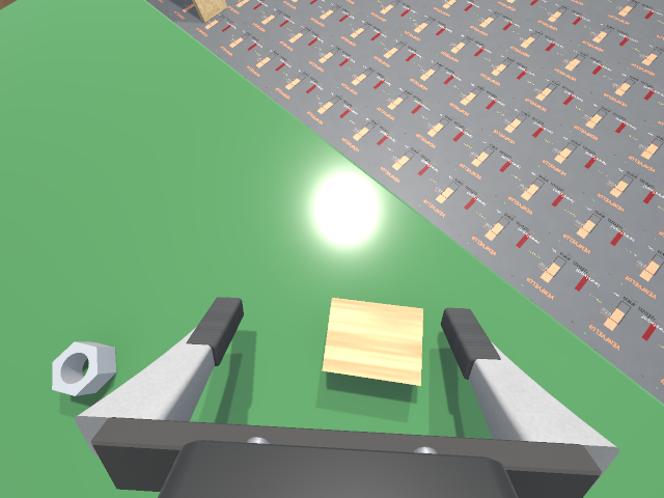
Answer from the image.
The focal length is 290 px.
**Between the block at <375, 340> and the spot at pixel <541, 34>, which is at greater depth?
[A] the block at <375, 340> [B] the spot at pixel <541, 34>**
[B] the spot at pixel <541, 34>

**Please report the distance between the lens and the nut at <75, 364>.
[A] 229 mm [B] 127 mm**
[B] 127 mm

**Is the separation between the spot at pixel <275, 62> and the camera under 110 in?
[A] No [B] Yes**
[B] Yes

